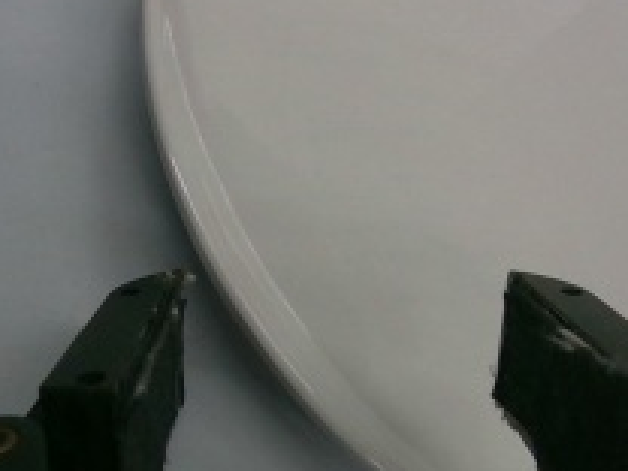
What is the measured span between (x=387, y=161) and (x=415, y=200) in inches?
0.44

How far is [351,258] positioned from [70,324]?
5.9 centimetres

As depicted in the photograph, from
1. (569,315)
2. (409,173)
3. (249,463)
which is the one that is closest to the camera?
(569,315)

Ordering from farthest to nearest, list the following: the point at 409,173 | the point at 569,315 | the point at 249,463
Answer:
the point at 409,173 → the point at 249,463 → the point at 569,315

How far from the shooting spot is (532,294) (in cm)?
9.2

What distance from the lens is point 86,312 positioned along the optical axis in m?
0.12

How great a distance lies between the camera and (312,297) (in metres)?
0.13

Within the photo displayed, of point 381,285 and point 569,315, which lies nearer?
point 569,315

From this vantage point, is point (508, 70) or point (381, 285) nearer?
point (381, 285)

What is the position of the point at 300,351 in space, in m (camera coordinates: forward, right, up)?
(0.122, -0.003, -0.022)

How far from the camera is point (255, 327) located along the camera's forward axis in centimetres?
11.9

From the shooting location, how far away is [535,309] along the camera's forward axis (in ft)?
0.29

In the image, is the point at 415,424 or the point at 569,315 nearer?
the point at 569,315

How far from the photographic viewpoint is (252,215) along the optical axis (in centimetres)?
13.5

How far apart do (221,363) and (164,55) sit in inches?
2.44

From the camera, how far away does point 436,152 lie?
0.17 meters

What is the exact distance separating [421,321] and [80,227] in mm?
74

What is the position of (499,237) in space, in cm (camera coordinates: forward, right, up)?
(16.5, 4.6, -0.1)

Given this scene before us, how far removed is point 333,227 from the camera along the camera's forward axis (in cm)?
14.3

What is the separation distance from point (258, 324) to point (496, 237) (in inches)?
2.87

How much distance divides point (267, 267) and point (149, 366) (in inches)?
2.30

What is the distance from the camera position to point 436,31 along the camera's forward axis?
0.596 ft

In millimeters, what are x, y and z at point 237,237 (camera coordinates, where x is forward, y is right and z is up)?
(126, -15, 0)
